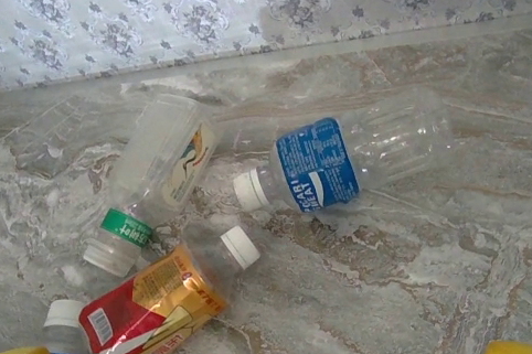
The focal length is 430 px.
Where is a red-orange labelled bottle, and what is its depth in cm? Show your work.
Position in the image: (158, 313)
Edge pixels: (147, 267), (196, 330)
Size in the image = √((196 − 147)² + (330 − 267)²) = 80 px
Physical size ≈ 5.6 cm
Distance = focal length × physical size ÷ size in the image = 430 × 5.6 ÷ 80 = 30.1 cm
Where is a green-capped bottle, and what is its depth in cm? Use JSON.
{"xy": [158, 175], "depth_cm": 35.9}
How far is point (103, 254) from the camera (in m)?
0.351
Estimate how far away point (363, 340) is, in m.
0.289
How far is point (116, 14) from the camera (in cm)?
49.5
